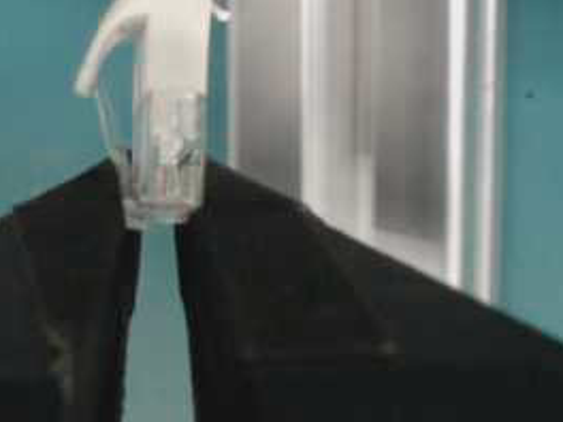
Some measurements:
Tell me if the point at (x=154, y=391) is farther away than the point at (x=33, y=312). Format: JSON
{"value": true}

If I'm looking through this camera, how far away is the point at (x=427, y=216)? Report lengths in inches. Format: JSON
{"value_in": 6.8}

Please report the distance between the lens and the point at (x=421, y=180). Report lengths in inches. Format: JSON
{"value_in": 6.8}

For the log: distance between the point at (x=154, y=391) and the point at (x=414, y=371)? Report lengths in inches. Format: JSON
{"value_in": 5.2}

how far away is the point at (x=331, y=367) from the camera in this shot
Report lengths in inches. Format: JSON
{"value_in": 3.6}

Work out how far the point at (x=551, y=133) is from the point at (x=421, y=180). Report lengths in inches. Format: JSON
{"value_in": 1.1}

